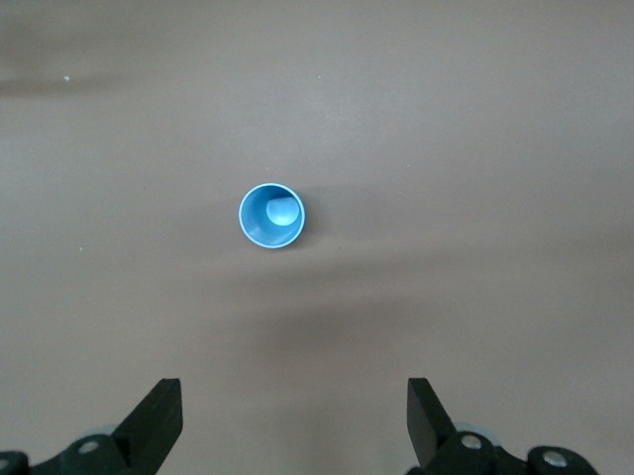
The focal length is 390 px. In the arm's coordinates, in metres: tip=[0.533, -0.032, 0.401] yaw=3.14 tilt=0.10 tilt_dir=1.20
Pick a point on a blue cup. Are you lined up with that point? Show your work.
Blue cup: at (271, 215)
Going straight down, the gripper lands at: (323, 232)
Gap right in the picture: about -0.075 m
Gap up in the picture: about 0.027 m
Picture right, in the arm's axes = (cos(yaw), sin(yaw)) = (cos(3.14), sin(3.14)) = (-1.000, 0.002)
Picture up, in the arm's axes = (-sin(yaw), cos(yaw)) = (-0.002, -1.000)
Move = gap right * picture right + gap up * picture up = -0.075 * (-1.000, 0.002) + 0.027 * (-0.002, -1.000) = (0.075, -0.027) m
Target = tip + move = (0.533, -0.032) + (0.075, -0.027) = (0.608, -0.059) m
Distance to move = sqrt(0.075^2 + (-0.027)^2) = 0.080 m
Lined up (within 0.02 m)? 0.080 >= 0.02, so no
